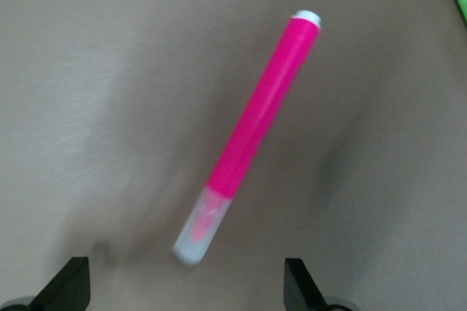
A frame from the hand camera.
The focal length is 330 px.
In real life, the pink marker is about 13.5 cm long.
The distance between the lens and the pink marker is 15.1 cm.
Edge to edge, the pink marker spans 1.4 cm.
